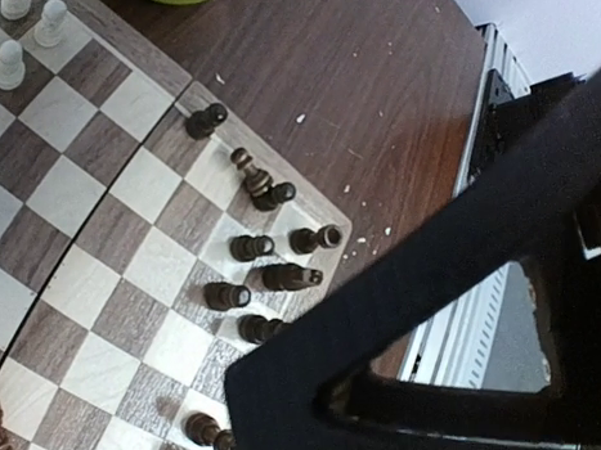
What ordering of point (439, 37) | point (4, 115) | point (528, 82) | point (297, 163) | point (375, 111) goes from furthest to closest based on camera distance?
point (528, 82)
point (439, 37)
point (375, 111)
point (297, 163)
point (4, 115)

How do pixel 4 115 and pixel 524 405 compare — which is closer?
pixel 524 405

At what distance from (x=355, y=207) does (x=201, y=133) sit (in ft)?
0.493

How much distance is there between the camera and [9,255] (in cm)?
16.4

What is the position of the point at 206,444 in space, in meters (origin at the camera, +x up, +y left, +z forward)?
(-0.110, 0.048, 0.196)

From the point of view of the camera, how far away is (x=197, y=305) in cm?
21.8

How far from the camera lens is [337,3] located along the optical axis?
1.202 ft

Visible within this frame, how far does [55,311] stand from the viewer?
0.568ft

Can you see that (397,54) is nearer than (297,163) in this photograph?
No

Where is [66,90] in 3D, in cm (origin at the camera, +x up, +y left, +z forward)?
(6.8, 11.7, 18.9)

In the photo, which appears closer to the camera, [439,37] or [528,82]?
[439,37]

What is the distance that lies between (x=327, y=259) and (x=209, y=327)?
92 mm

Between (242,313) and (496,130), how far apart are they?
402mm

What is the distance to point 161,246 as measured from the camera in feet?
0.691

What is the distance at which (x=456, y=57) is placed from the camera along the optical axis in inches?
19.34

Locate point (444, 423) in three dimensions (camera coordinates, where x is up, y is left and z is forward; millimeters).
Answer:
(-44, -32, 86)

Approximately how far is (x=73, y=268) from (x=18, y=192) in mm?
44

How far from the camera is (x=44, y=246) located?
0.572 ft

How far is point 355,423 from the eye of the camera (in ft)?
0.174

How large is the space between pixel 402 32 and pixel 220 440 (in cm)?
41.5

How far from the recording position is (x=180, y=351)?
0.208 metres

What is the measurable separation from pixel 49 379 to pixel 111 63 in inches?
6.35

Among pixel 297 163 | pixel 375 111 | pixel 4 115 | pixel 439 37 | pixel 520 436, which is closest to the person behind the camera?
pixel 520 436
